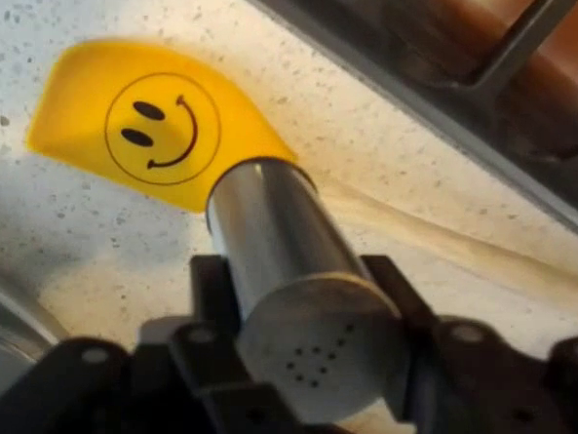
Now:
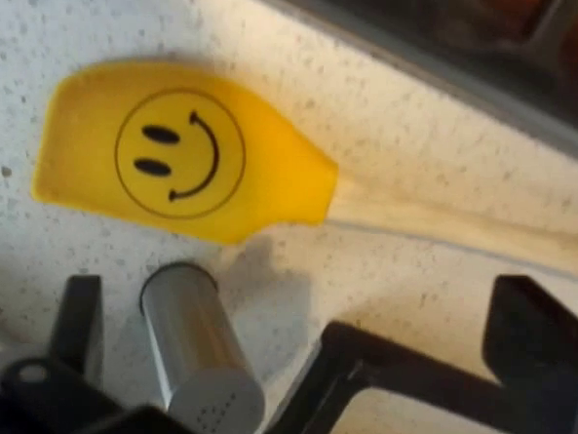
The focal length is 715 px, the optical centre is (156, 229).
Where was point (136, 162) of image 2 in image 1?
[123, 130]
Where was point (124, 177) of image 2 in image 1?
[110, 142]
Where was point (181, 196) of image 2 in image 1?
[158, 165]
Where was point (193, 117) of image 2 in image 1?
[180, 100]
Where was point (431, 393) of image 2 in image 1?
hidden
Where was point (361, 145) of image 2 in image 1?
[319, 142]
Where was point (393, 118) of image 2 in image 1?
[351, 122]
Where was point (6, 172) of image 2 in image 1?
[4, 121]
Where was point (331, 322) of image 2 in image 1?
hidden
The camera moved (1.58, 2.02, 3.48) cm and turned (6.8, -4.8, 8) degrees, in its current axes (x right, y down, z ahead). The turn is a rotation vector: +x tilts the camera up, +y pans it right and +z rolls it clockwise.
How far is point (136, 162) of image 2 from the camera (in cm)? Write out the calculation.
Same point in image 1: (123, 130)
Lens distortion: small
Without the rotation = (123, 130) rotated by (-6.8, 4.8, -8) degrees = (175, 217)
Disparity in y = 217 - 162 = 55 px
Pixels from centre = 217 - 229 = -12 px
Depth = (focal length · move down - pixels from centre · move ahead) / disparity = (715 · 2.02 - (-12) · 3.48) / 55 = (1444.3 - (-41.76)) / 55 = 1486.06 / 55 = 27.0 cm
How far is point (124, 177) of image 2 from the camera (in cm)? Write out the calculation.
Same point in image 1: (110, 142)
Lens distortion: small
Without the rotation = (110, 142) rotated by (-6.8, 4.8, -8) degrees = (164, 230)
Disparity in y = 230 - 177 = 53 px
Pixels from centre = 230 - 229 = 1 px
Depth = (focal length · move down - pixels from centre · move ahead) / disparity = (715 · 2.02 - 1 · 3.48) / 53 = (1444.3 - 3.48) / 53 = 1440.82 / 53 = 27.2 cm
